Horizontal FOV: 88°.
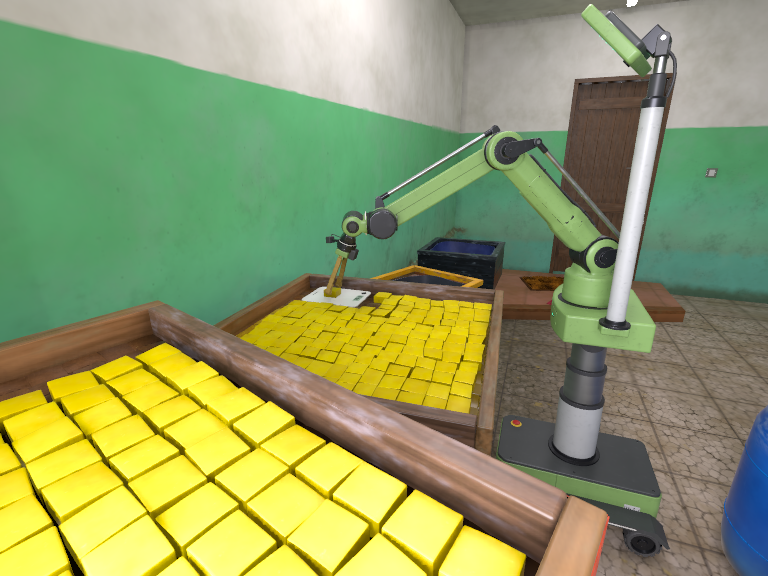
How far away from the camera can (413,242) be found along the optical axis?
10.708 feet

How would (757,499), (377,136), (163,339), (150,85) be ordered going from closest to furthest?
(163,339) < (150,85) < (757,499) < (377,136)

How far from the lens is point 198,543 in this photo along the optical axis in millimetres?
318

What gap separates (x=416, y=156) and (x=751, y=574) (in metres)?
2.83

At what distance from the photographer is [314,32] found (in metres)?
1.62

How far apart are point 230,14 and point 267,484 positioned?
1350 millimetres

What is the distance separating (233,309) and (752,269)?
15.979ft

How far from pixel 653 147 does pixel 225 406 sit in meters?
1.22

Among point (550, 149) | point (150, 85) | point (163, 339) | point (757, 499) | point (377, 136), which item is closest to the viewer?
point (163, 339)

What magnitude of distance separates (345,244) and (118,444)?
99.9cm

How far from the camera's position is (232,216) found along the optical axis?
1298mm

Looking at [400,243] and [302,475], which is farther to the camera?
[400,243]

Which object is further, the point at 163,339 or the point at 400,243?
the point at 400,243

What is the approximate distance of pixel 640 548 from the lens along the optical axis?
1.46 m

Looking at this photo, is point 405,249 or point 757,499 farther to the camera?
point 405,249

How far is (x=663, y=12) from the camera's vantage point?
3.57m

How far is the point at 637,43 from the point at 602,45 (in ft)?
11.84

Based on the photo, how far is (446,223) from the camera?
4369 millimetres

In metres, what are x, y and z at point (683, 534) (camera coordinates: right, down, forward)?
(1.175, 0.967, 1.552)

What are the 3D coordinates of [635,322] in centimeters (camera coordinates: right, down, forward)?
(80.4, 11.0, 126.4)

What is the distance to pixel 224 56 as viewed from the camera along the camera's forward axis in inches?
46.95

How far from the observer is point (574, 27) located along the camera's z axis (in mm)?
3836

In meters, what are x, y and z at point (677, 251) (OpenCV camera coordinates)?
(3.026, -0.376, 4.079)
